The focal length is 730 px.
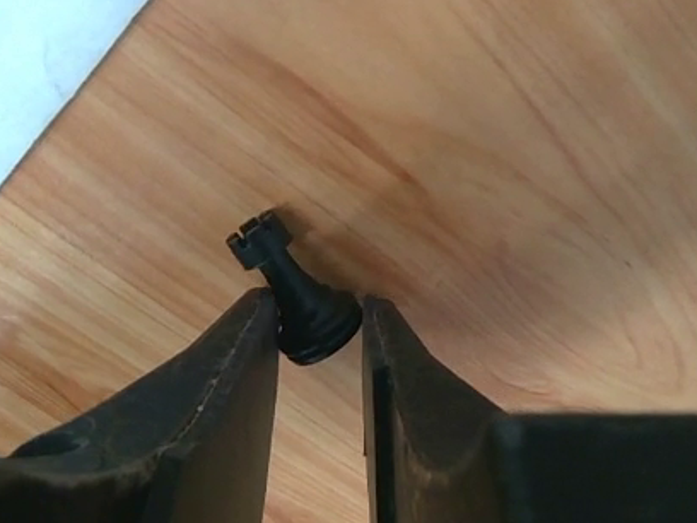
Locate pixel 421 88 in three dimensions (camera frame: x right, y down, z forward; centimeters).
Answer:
(1.2, -2.9, 12.3)

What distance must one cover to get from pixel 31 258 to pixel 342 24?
0.083m

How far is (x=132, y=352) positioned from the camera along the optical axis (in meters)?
0.166

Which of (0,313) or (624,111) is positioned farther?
(0,313)

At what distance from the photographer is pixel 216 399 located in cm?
9.2

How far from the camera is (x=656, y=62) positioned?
0.383 ft

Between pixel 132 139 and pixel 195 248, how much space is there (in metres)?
0.026

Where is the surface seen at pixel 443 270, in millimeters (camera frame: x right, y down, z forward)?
(19, 2, 145)

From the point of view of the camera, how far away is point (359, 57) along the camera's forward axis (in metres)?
0.121

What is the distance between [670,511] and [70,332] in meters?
0.152

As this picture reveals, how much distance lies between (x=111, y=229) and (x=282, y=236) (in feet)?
0.117

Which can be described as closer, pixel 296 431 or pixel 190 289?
pixel 190 289

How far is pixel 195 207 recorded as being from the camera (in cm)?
14.1

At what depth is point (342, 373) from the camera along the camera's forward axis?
0.164 metres

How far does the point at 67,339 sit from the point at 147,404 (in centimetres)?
8.4

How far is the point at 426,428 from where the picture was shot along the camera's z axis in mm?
80

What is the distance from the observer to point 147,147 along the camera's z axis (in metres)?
0.135

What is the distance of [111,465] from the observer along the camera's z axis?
67 mm

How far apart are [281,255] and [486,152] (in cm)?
4.2

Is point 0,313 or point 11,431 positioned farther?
point 11,431

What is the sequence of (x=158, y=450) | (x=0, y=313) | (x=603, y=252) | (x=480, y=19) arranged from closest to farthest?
(x=158, y=450), (x=480, y=19), (x=603, y=252), (x=0, y=313)

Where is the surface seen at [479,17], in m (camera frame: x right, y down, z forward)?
(0.021, -0.039, 0.115)

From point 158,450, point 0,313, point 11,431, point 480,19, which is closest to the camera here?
point 158,450
